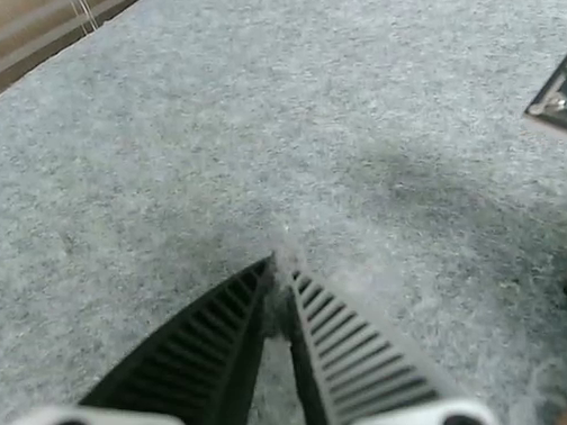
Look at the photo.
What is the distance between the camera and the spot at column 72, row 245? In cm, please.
27.4cm

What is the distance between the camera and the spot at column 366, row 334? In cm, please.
10.0cm

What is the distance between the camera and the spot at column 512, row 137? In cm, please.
26.7cm

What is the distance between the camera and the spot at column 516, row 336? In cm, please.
19.9cm

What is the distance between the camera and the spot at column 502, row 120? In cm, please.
27.7cm

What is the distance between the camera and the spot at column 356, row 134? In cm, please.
29.0cm

